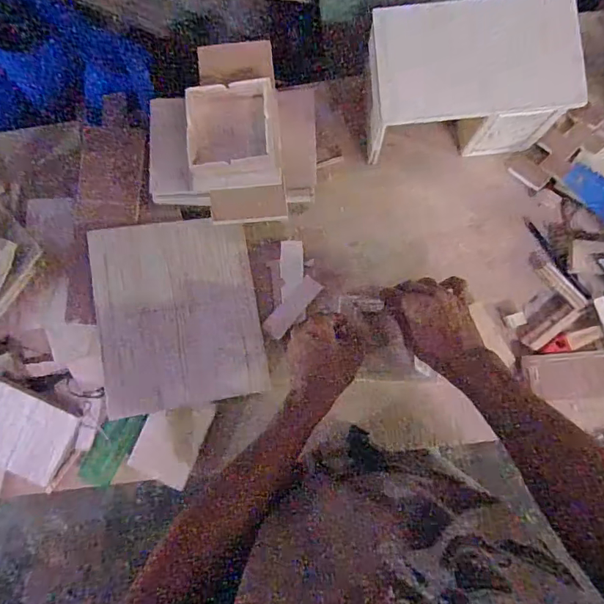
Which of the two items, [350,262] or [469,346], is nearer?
[469,346]

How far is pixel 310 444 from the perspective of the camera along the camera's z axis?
0.573 m

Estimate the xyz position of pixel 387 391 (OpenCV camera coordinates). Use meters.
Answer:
(0.113, 0.118, 0.587)

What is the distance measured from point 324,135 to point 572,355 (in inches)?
17.25

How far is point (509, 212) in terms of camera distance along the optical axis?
607 millimetres

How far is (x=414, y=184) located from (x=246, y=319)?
292 millimetres

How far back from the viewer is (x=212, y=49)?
22.36 inches

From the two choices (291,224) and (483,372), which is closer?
(483,372)

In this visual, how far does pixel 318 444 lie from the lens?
57.3cm

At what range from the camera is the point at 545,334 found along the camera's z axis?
22.80 inches

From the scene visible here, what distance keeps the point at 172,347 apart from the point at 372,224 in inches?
12.44

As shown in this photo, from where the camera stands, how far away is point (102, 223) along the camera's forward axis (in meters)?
0.596

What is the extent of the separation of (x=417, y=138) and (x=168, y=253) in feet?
1.206

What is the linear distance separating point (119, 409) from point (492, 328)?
487mm

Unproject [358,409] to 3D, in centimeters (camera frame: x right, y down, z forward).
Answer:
(7.4, 14.2, 58.4)

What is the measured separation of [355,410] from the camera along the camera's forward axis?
0.583 metres

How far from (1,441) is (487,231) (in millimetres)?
710

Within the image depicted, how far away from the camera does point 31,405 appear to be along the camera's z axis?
578 millimetres

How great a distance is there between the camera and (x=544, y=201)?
0.603m

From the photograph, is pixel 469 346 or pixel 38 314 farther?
pixel 38 314

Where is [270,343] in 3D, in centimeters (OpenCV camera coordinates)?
(-4.2, 5.5, 59.1)
